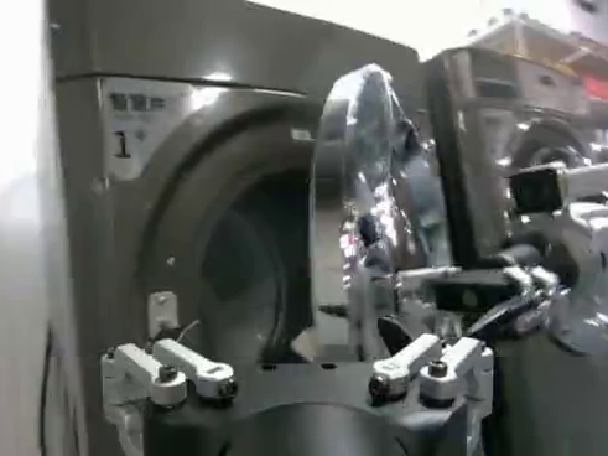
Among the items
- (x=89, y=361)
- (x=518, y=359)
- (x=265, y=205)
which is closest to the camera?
(x=89, y=361)

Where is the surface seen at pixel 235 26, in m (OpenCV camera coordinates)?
(-0.095, -0.278, 0.561)

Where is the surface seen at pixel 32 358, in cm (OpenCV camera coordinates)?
(-67.7, 32.6, 96.3)

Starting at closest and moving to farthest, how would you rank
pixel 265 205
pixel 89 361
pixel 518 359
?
1. pixel 89 361
2. pixel 265 205
3. pixel 518 359

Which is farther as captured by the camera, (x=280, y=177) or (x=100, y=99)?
(x=280, y=177)

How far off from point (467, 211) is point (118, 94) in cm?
68.7

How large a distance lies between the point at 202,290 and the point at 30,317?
2.456 feet

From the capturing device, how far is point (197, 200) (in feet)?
1.652

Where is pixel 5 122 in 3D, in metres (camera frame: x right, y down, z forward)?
(-0.774, -0.275, 1.002)

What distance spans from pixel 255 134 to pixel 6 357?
87.6 cm

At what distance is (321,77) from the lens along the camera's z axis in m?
0.646

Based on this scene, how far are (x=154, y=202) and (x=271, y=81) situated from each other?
24.9 centimetres

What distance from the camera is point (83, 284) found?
436 millimetres

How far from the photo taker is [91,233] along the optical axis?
1.441ft

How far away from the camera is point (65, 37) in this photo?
45.2 centimetres

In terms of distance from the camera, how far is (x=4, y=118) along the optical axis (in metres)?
1.001

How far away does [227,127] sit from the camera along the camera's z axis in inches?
20.92

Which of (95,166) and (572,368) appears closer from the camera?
(95,166)

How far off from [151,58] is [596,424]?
3.806 feet

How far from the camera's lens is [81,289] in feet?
1.432

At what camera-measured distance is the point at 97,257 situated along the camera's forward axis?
1.435ft

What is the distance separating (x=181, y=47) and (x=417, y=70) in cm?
49.4

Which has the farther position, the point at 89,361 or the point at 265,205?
the point at 265,205
